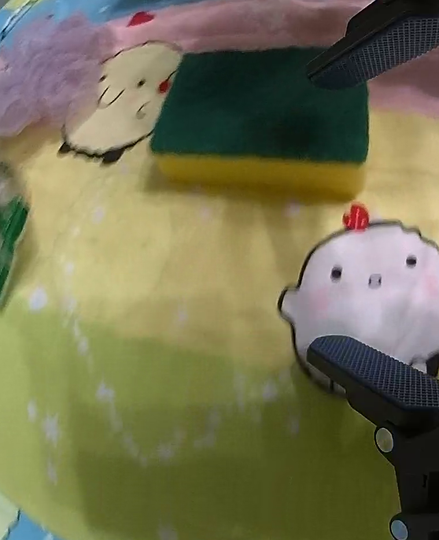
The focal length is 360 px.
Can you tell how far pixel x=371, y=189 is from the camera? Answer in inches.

5.5 in

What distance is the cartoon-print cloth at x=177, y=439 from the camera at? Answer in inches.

5.2 in

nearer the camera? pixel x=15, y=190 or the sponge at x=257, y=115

The sponge at x=257, y=115

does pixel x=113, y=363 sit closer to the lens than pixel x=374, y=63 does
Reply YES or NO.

NO

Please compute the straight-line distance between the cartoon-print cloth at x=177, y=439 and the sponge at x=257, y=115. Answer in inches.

5.3 in

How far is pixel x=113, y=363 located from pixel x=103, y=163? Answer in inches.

4.3 in

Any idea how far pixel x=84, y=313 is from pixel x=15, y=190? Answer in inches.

2.9 in

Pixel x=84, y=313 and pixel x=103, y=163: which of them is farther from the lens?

Pixel x=103, y=163

